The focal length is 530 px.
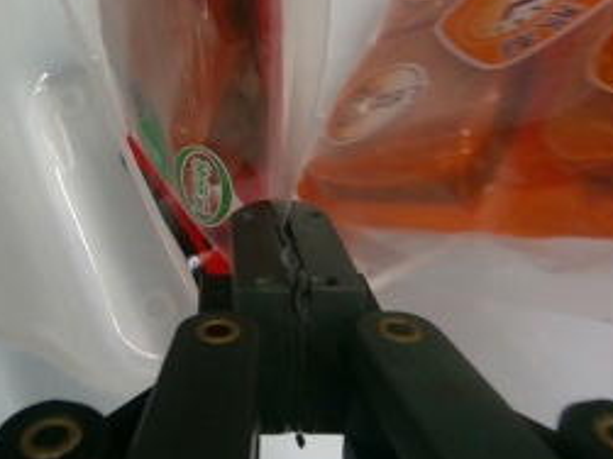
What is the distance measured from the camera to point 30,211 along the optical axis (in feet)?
0.58

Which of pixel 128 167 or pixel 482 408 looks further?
pixel 128 167

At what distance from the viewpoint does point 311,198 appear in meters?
0.18

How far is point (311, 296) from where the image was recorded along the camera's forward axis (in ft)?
0.26

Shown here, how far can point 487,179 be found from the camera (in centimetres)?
13.7

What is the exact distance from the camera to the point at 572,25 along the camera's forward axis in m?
0.14

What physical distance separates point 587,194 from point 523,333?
0.09 metres

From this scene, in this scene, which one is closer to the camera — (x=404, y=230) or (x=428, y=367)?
(x=428, y=367)

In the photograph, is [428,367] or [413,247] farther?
[413,247]

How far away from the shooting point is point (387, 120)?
16.1cm

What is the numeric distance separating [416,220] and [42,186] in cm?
13.0

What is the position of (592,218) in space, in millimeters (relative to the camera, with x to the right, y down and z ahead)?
(59, -2, 120)

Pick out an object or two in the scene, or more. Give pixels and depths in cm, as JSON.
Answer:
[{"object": "bag", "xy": [555, 93], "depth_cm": 12.7}]

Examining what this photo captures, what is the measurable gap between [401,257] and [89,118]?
0.419ft

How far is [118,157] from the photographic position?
0.624 ft

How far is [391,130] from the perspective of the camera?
0.16 meters

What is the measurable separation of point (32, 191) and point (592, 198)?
16.9cm

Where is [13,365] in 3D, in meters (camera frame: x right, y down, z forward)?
(-0.095, 0.044, 0.161)
